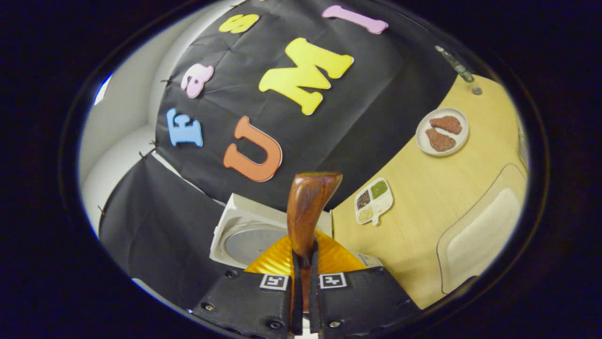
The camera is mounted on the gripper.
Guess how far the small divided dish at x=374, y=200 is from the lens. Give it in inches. 19.0
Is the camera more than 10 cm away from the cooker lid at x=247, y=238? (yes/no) Yes
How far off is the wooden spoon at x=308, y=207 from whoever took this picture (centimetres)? 8.7
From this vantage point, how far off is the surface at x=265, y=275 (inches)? 2.4
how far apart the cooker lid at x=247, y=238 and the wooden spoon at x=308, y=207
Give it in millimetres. 188
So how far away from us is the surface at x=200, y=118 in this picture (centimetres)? 60.9
